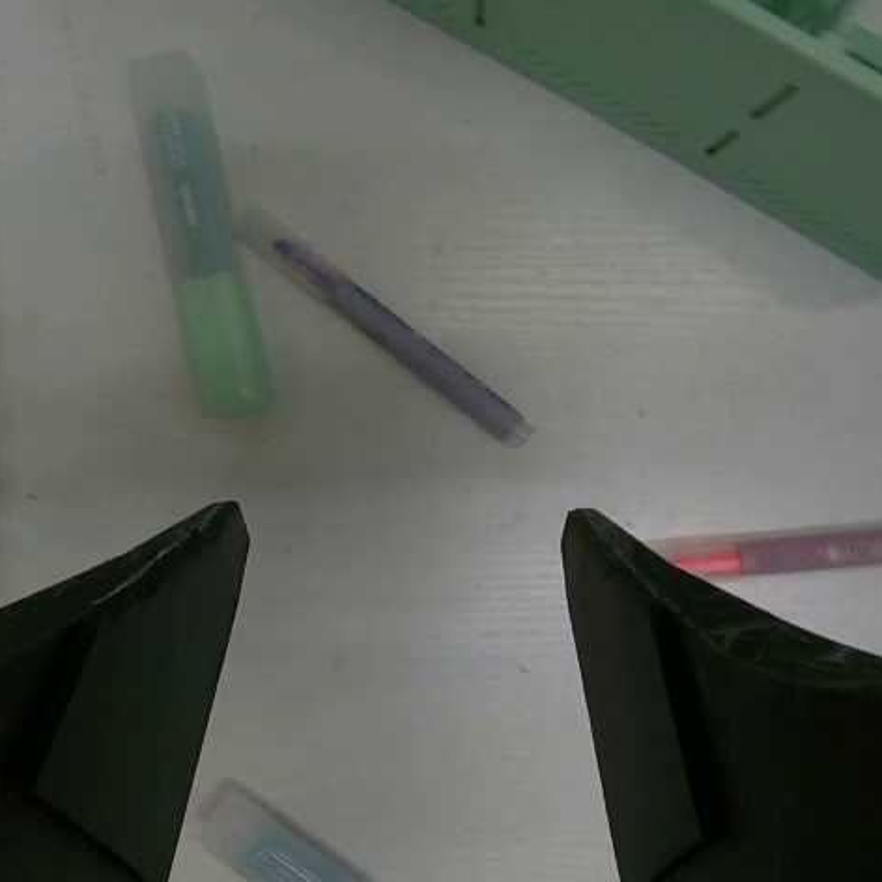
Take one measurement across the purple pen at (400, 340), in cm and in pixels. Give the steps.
Real span ≈ 12.4 cm
Edge pixels: (240, 217), (527, 438)
Apparent span = √((527 - 240)² + (438 - 217)²) = 362 px
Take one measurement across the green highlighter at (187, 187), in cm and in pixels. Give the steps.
Real span ≈ 12.5 cm
Edge pixels: (158, 54), (239, 417)
Apparent span = √((239 - 158)² + (417 - 54)²) = 372 px
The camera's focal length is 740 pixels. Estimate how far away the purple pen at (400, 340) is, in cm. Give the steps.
Depth = focal length · real span / apparent span = 740 · 12.4 / 362 = 25.3 cm
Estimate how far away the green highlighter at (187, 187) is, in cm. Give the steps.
Depth = focal length · real span / apparent span = 740 · 12.5 / 372 = 24.9 cm
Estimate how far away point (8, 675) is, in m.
0.07
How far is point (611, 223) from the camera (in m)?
0.24
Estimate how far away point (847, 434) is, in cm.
24.7
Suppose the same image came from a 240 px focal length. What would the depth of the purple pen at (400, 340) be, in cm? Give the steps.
Depth = focal length · real span / apparent span = 240 · 12.4 / 362 = 8.2 cm
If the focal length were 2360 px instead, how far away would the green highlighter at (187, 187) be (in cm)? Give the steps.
Depth = focal length · real span / apparent span = 2360 · 12.5 / 372 = 79.3 cm
